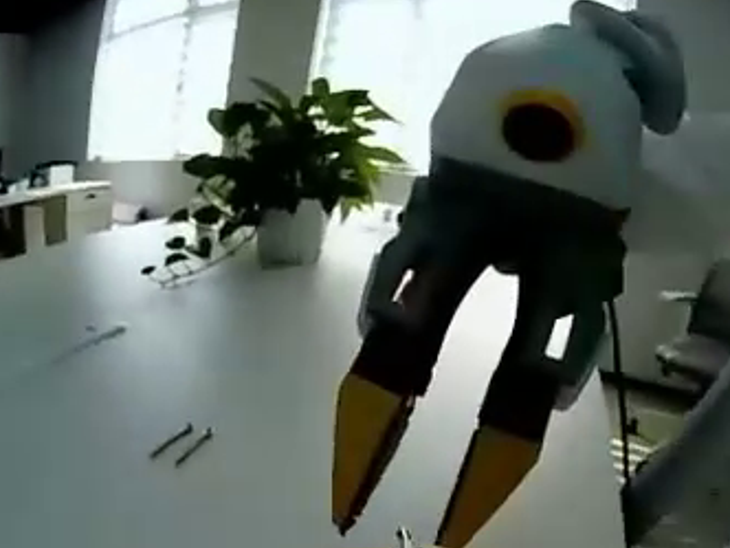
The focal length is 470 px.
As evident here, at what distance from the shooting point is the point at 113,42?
3.351 meters

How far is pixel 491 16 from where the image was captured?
222.7cm

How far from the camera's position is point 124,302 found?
2.032 ft

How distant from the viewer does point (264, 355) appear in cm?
49.4

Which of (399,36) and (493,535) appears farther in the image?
(399,36)

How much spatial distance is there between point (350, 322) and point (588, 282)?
474 millimetres

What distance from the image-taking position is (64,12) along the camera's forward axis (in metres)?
3.503

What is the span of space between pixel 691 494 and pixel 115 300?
28.70 inches

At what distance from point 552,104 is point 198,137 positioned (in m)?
3.409

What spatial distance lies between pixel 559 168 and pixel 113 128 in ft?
13.795

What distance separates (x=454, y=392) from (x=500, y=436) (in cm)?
32.6

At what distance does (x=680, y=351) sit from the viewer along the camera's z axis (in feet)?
4.616

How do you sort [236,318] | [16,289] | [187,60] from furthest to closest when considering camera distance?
[187,60]
[16,289]
[236,318]

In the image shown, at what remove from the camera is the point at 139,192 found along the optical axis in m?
3.413

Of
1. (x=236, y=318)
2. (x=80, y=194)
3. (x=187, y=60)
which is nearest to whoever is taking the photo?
(x=236, y=318)

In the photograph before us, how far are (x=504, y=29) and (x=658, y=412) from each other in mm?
2121

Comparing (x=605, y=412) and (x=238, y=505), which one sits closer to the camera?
(x=238, y=505)

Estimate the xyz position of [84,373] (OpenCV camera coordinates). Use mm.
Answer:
(-295, 91, 416)

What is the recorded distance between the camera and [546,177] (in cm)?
14.4

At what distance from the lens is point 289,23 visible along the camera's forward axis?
2.588m

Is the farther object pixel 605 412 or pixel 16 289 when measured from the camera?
pixel 16 289

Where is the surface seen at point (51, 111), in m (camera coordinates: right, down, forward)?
(-3.138, -1.760, 3.718)

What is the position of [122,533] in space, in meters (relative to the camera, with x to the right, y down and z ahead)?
(-0.156, 0.154, 0.228)
